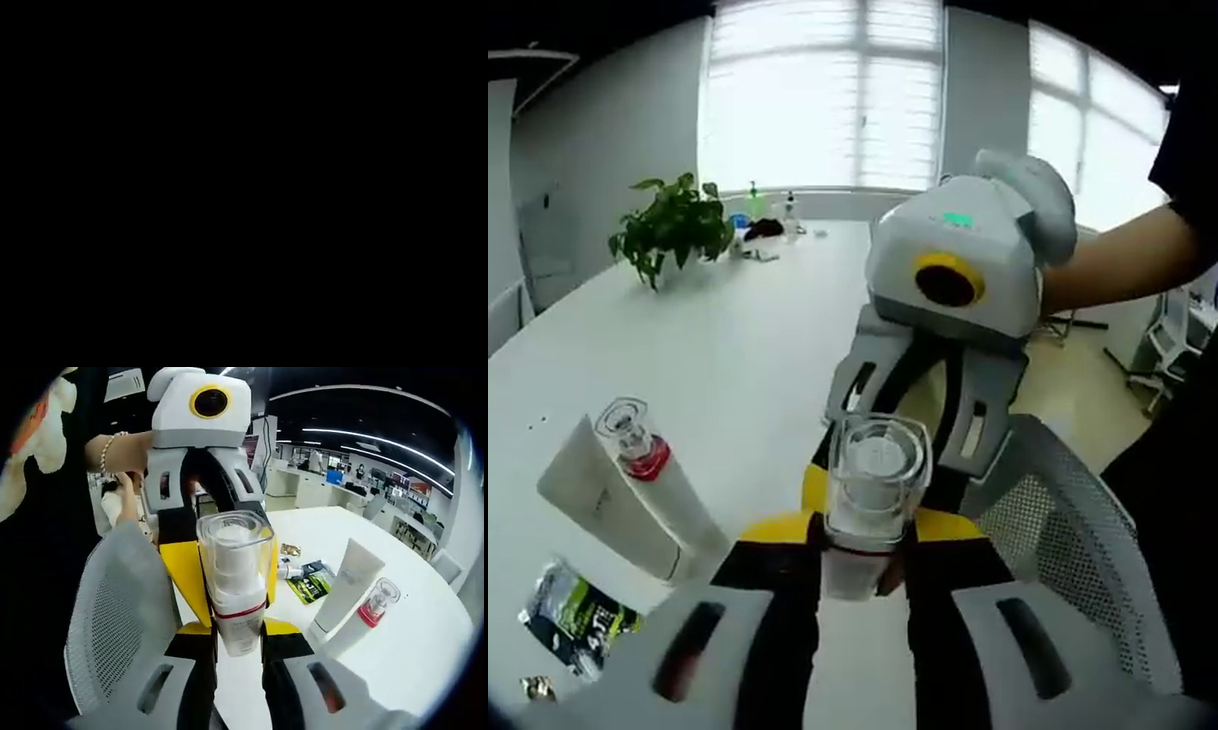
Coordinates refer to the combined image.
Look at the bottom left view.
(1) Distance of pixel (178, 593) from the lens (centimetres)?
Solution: Around 32.9 centimetres.
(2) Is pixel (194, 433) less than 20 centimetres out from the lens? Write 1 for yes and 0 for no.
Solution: 1
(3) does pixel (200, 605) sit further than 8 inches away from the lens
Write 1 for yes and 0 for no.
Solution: 0
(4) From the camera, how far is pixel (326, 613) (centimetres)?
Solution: Depth: 21.6 centimetres.
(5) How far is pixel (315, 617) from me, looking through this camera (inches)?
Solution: Its depth is about 9.5 inches.
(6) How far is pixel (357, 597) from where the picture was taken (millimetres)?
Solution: About 165 millimetres from the camera.
